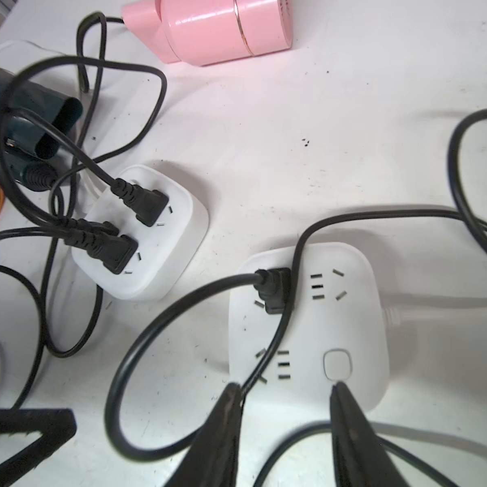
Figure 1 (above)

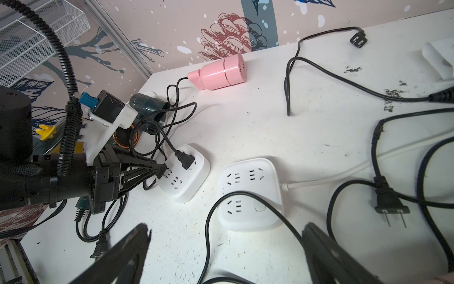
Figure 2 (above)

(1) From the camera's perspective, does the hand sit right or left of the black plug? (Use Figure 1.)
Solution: right
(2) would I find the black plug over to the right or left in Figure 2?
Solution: right
